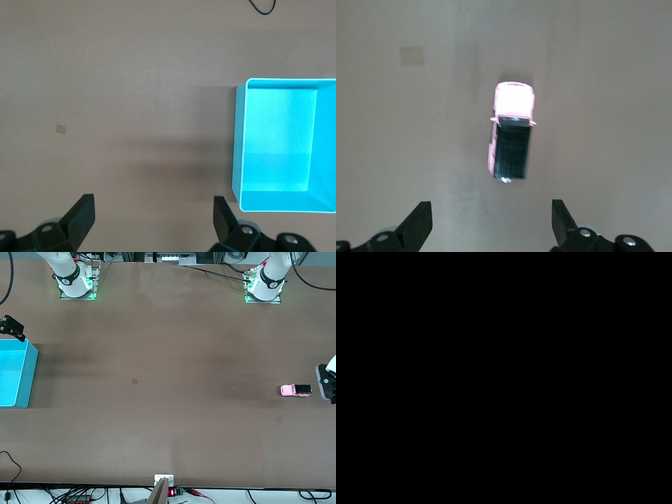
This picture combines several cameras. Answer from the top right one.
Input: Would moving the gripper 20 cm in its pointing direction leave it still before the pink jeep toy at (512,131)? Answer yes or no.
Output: No
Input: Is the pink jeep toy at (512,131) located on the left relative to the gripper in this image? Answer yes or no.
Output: No
